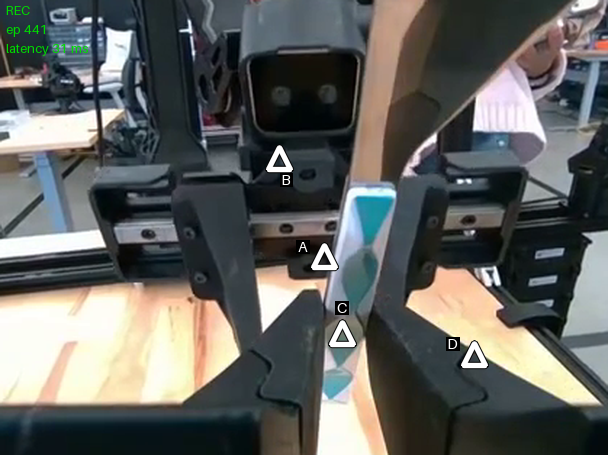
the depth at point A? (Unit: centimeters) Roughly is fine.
22
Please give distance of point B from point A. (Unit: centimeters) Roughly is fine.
5
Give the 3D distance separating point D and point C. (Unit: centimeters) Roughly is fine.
3
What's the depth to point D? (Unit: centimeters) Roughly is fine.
7
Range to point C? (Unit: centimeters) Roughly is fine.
10
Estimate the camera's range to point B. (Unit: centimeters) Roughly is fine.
20
